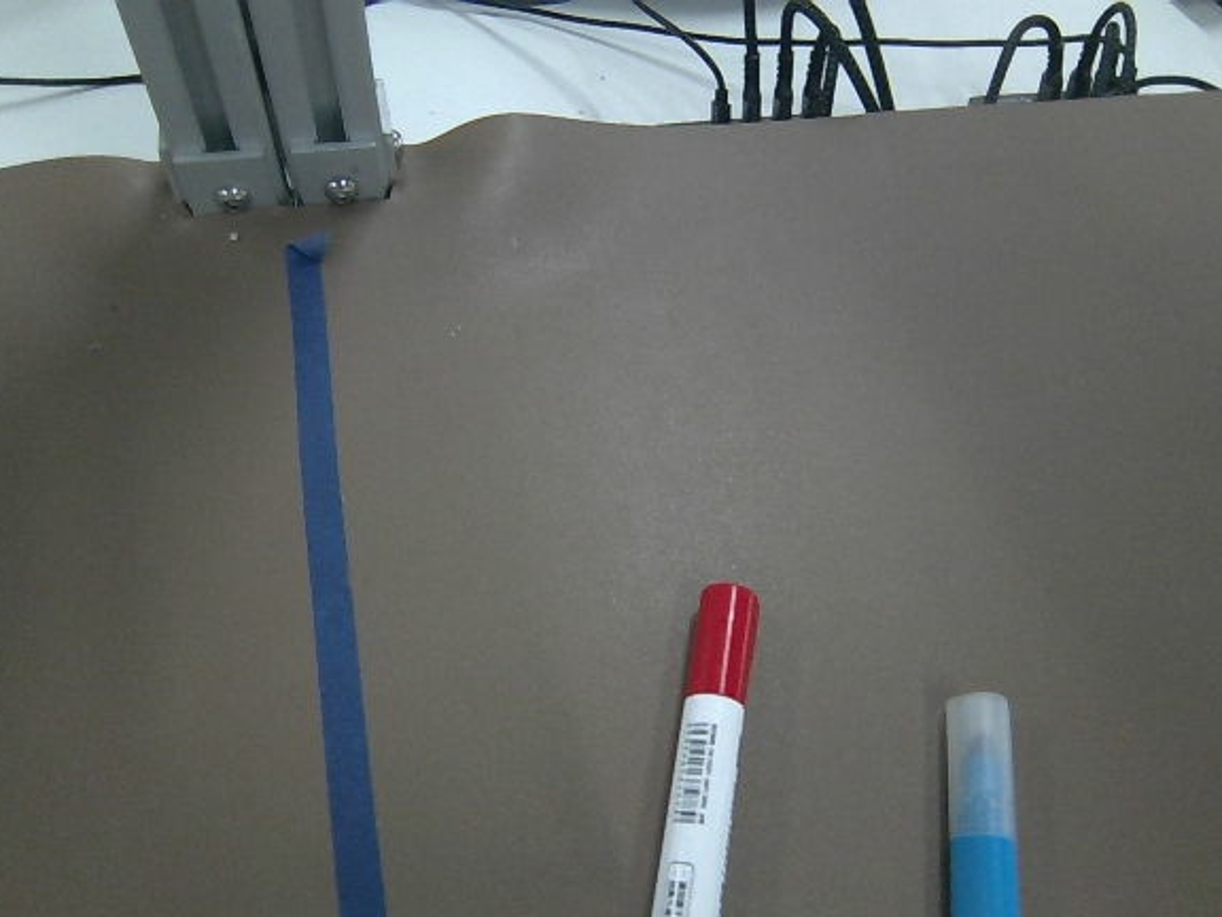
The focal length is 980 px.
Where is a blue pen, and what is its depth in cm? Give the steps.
Location: (985, 892)
Opposite edges: (951, 856), (1016, 855)
Size in the image = √((1016 − 951)² + (856 − 855)²) = 65 px
True size ≈ 1.5 cm
Distance from the camera = focal length × true size ÷ size in the image = 980 × 1.5 ÷ 65 = 22.6 cm
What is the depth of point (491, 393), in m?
0.29
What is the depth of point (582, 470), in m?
0.28
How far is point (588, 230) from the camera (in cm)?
33.1
